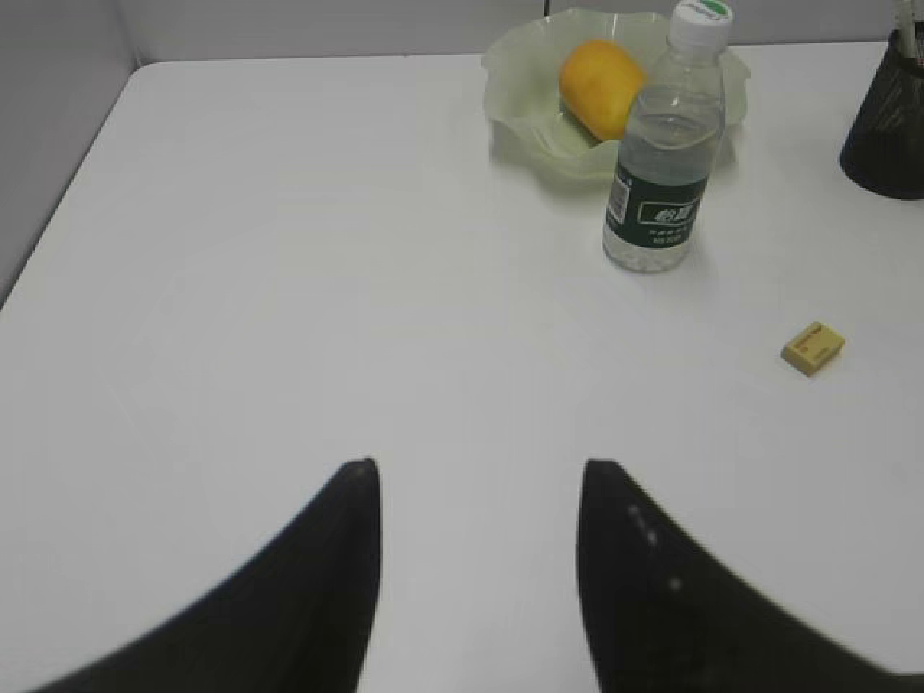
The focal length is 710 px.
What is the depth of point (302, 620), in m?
0.073
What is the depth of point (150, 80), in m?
0.663
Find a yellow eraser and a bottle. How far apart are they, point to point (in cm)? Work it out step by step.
Yellow eraser: at (816, 345), depth ≈ 43.1 cm
Bottle: at (674, 126), depth ≈ 41.1 cm
Offset in the image plane ≈ 15.6 cm
Depth offset = 43.1 - 41.1 = 2.0 cm
Total distance = √(offset in the image plane² + depth offset²) = √(15.6² + 2.0²) = 15.7 cm
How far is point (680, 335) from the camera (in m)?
0.453
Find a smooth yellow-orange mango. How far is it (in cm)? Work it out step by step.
Position in the image: (601, 78)
Edges: (575, 116), (631, 60)
Size in pixels = √((631 - 575)² + (116 - 60)²) = 79 px
True size ≈ 6.2 cm
Distance = focal length × true size / size in pixels = 710 × 6.2 / 79 = 55.7 cm
